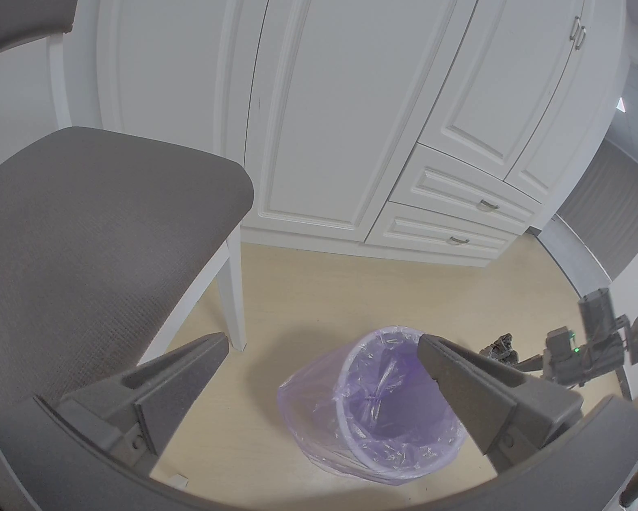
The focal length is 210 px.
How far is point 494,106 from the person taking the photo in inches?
14.15

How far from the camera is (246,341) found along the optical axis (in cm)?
46.5

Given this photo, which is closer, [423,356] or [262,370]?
[423,356]

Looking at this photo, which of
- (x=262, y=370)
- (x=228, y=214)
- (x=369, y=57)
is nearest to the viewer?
(x=228, y=214)

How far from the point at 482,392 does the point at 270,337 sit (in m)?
0.52

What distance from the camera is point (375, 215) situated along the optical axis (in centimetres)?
62.6

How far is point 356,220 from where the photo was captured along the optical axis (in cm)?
63.9

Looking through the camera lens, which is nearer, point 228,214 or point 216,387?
point 228,214

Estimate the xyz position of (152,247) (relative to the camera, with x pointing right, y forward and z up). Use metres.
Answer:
(-0.089, 0.095, 0.003)

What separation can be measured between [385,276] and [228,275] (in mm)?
617

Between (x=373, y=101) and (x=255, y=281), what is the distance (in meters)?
0.56

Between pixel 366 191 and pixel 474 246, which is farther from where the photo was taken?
pixel 474 246

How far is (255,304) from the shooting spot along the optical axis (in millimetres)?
557

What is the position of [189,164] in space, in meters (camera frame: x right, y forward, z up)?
(-0.111, 0.152, 0.076)

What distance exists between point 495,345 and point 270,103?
2.875ft

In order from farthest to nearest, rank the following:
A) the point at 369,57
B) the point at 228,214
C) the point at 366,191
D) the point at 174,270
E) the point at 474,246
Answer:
the point at 474,246 → the point at 366,191 → the point at 369,57 → the point at 228,214 → the point at 174,270

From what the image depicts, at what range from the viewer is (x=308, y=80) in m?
0.34

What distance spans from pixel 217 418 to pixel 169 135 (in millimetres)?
632

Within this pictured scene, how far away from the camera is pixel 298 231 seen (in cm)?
65.4

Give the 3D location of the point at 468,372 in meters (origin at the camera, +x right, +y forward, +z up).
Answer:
(0.049, 0.057, -0.040)

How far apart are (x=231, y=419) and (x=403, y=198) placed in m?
0.70

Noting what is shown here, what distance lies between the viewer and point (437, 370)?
7.5cm

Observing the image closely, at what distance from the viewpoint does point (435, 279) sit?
807 mm
